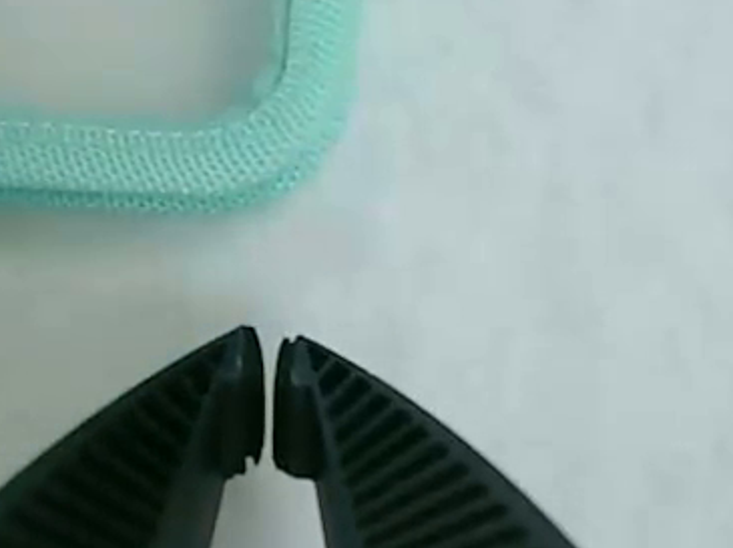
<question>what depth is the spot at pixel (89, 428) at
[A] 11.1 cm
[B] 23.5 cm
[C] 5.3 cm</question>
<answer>[A] 11.1 cm</answer>
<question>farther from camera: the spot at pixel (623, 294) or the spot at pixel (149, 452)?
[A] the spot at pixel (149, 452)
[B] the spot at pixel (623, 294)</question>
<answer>[B] the spot at pixel (623, 294)</answer>
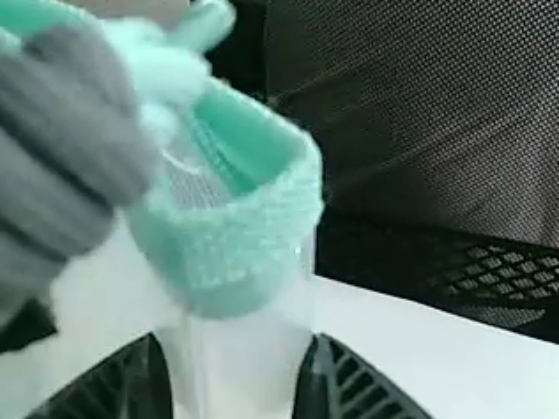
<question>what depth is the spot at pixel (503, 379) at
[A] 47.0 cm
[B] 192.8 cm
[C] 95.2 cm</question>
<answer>[A] 47.0 cm</answer>
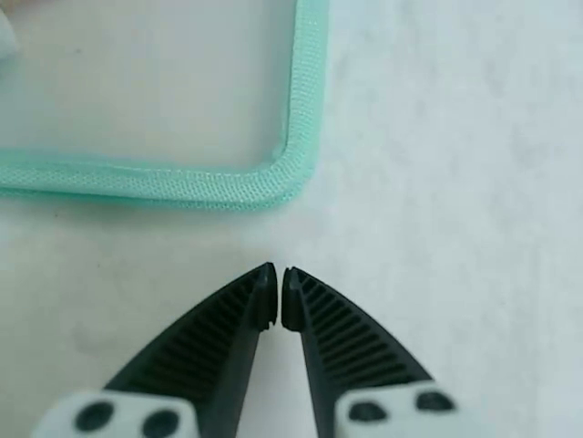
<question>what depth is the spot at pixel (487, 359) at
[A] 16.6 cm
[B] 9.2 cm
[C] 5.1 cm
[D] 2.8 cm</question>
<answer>[A] 16.6 cm</answer>
